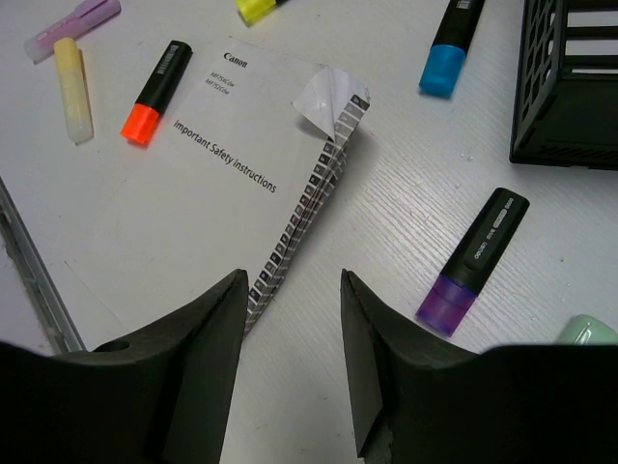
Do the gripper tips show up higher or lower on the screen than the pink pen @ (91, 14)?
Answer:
lower
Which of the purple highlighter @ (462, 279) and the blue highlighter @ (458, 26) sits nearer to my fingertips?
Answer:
the purple highlighter
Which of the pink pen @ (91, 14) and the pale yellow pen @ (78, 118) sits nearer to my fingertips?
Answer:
the pale yellow pen
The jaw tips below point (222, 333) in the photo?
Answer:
no
